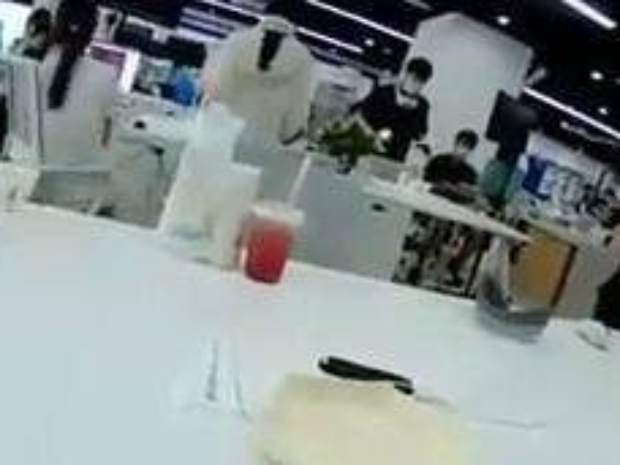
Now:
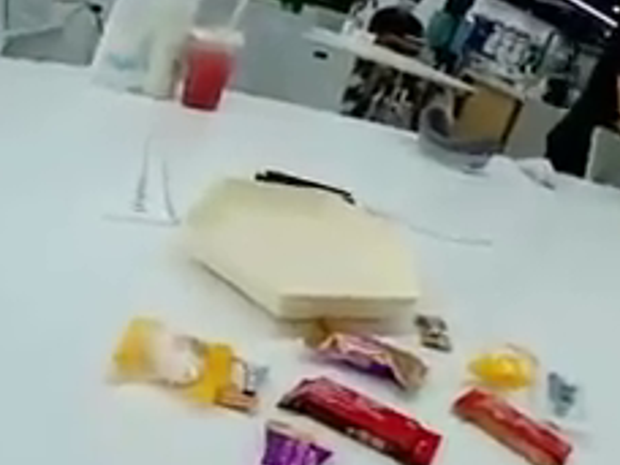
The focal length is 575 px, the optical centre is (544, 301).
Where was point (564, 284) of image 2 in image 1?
[613, 460]
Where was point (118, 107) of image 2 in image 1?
[184, 279]
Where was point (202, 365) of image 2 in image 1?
out of view
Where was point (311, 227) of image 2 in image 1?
[374, 425]
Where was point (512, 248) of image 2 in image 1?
[564, 426]
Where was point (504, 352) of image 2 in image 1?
out of view
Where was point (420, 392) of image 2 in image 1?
out of view
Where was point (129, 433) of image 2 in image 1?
out of view
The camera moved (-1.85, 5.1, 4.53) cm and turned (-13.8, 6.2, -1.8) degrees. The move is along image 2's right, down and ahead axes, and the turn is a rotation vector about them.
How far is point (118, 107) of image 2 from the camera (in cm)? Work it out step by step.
Match in image 1: (184, 279)
Lens distortion: too large to triangulate
Estimated depth ≈ 60.0 cm
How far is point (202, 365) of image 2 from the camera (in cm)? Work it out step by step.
Match in image 1: out of view, so can't triangulate
Estimated depth ≈ 28.2 cm
